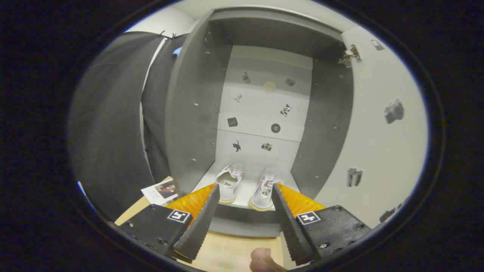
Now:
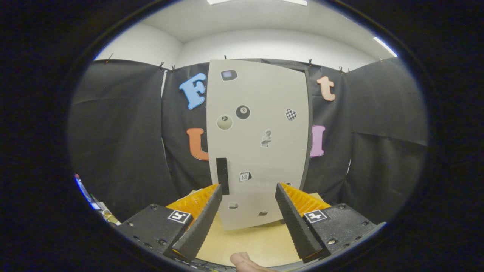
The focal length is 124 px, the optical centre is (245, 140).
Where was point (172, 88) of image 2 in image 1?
[166, 54]
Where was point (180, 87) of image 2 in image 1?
[174, 52]
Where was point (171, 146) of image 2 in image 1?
[149, 119]
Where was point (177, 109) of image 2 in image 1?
[164, 76]
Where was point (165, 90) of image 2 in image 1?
[158, 56]
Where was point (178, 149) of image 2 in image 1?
[156, 124]
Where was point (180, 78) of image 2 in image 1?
[177, 44]
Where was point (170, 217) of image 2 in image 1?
on the gripper
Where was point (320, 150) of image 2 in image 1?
hidden
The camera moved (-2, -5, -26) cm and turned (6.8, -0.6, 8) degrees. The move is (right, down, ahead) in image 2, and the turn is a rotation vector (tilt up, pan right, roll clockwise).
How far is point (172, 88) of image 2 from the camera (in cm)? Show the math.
Same point in image 1: (166, 54)
Lens distortion: too large to triangulate
Estimated depth: about 88.2 cm
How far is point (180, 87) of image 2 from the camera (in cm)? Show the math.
Same point in image 1: (174, 52)
Lens distortion: too large to triangulate
Estimated depth: about 88.2 cm
